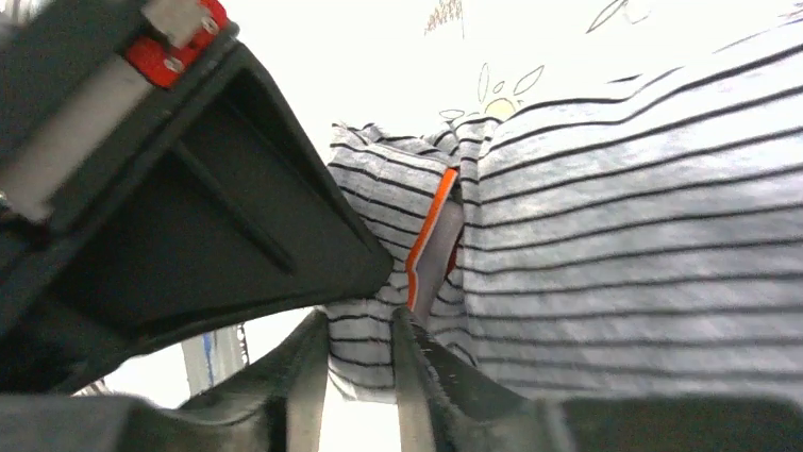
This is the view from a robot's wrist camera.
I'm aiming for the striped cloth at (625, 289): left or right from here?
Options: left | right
right
